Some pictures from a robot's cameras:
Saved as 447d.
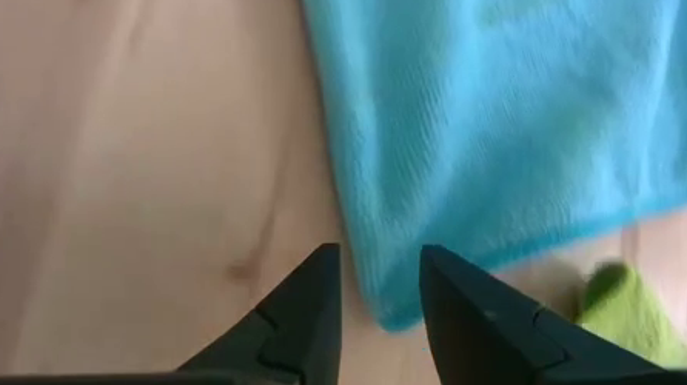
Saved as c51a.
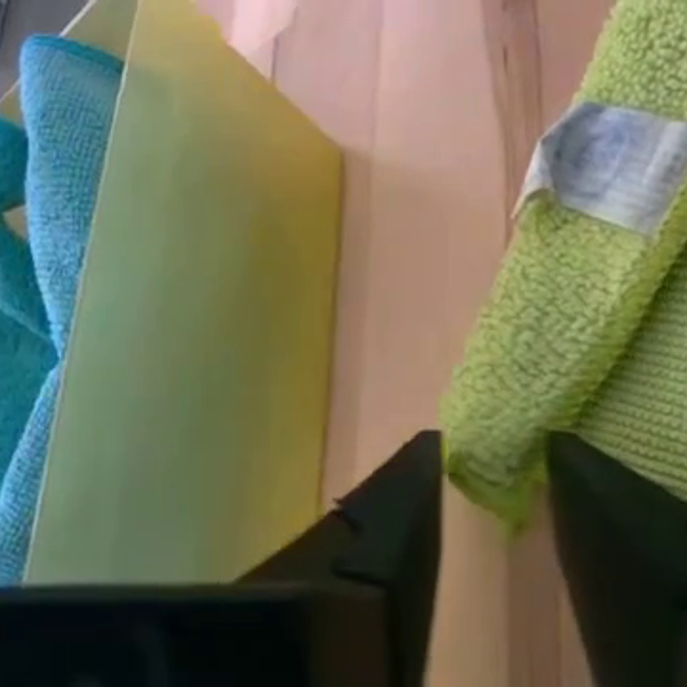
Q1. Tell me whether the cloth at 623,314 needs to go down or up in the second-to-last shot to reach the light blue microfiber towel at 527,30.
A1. up

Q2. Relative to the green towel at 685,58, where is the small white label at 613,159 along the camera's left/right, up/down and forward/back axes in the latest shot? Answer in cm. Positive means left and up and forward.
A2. [1.1, -1.5, 0.4]

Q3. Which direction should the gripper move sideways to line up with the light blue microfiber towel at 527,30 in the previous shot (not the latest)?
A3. right

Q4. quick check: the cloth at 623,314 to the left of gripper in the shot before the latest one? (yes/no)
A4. No.

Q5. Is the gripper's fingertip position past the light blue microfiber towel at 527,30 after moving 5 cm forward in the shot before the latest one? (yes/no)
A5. No.

